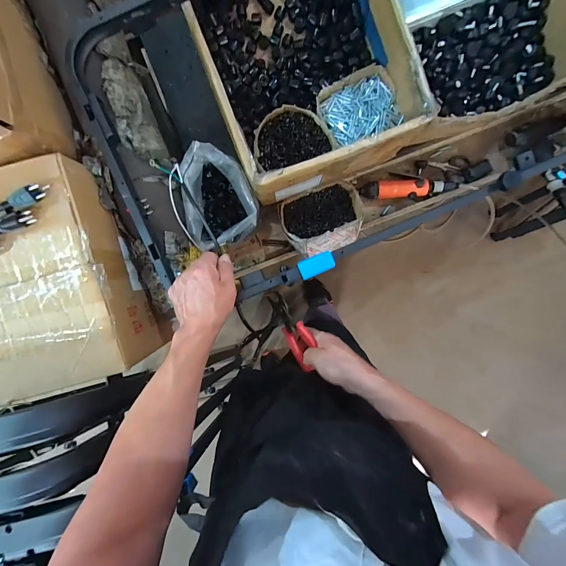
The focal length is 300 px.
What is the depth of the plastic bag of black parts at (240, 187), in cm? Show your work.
Opposite edges: (207, 143), (207, 250)
Real size across the view ≈ 21.4 cm
Size in pixels = 250 - 143 = 107 px
Depth = focal length · real size / size in pixels = 300 · 21.4 / 107 = 60.0 cm
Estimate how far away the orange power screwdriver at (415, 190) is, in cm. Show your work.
Opposite edges: (359, 188), (456, 188)
Real size across the view ≈ 23.1 cm
Size in pixels = 456 - 359 = 97 px
Depth = focal length · real size / size in pixels = 300 · 23.1 / 97 = 71.4 cm
